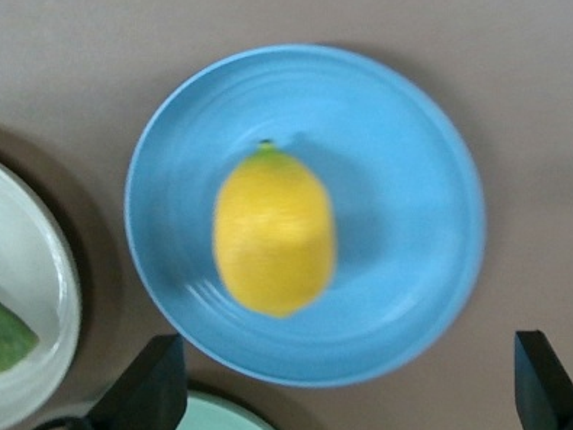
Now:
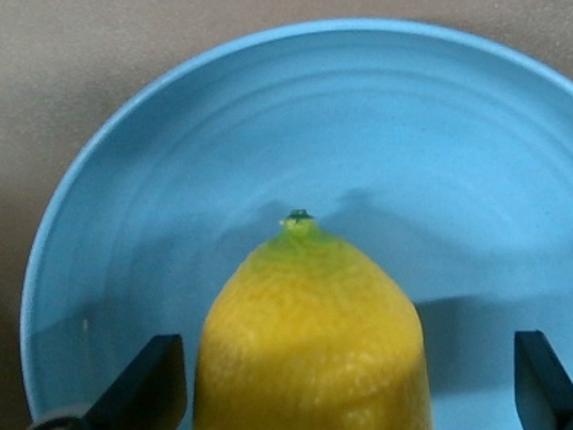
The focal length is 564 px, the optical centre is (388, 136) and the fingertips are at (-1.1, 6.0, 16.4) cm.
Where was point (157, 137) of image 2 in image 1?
[194, 102]
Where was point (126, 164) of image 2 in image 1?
[179, 117]
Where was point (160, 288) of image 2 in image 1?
[195, 186]
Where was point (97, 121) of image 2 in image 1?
[161, 95]
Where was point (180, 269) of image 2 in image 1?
[205, 176]
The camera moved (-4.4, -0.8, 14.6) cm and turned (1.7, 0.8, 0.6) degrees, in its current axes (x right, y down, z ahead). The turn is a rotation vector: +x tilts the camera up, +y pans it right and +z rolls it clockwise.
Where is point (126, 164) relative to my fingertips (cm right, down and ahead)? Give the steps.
Match in image 1: (179, 117)
Lens distortion: small
Corrected for the turn = (179, 117) rotated by (-1.7, -0.8, -0.6) degrees = (170, 136)
Disparity in x = 170 - 126 = 44 px
Pixels from centre = 170 - 388 = -218 px
Depth = (focal length * move right - pixels from centre * move ahead) / disparity = (564 * (-4.4) - (-218) * 14.6) / 44 = (-2481.6 - (-3182.8)) / 44 = 701.2 / 44 = 15.9 cm
Right of the camera = (x - centre x) * depth / focal length = (126 - 388) * 15.9 / 564 = -7.4 cm
Down from the camera = (y - centre y) * depth / focal length = (164 - 136) * 15.9 / 564 = 0.8 cm
Offset = (right, down, depth) - fingertips = (-7.4, 0.8, 15.9) - (-1.1, 6.0, 16.4) = (-6.3, -5.2, -0.5) cm
If I closed now, would that point be between the fingertips? no
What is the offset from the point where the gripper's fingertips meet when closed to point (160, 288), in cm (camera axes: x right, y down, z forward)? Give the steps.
Match in image 1: (195, 186)
Lens distortion: small
Corrected for the turn = (195, 186) rotated by (-1.7, -0.8, -0.6) degrees = (186, 205)
Disparity in y = 205 - 288 = -83 px
Pixels from centre = 205 - 136 = 69 px
Depth = (focal length * move down - pixels from centre * move ahead) / disparity = (564 * (-0.8) - 69 * 14.6) / (-83) = (-451.2 - 1007.4) / (-83) = -1458.6 / (-83) = 17.6 cm
Right of the camera = (x - centre x) * depth / focal length = (160 - 388) * 17.6 / 564 = -7.1 cm
Down from the camera = (y - centre y) * depth / focal length = (288 - 136) * 17.6 / 564 = 4.7 cm
Offset = (right, down, depth) - fingertips = (-7.1, 4.7, 17.6) - (-1.1, 6.0, 16.4) = (-6.0, -1.3, 1.2) cm
If I closed now, would that point be between the fingertips? no
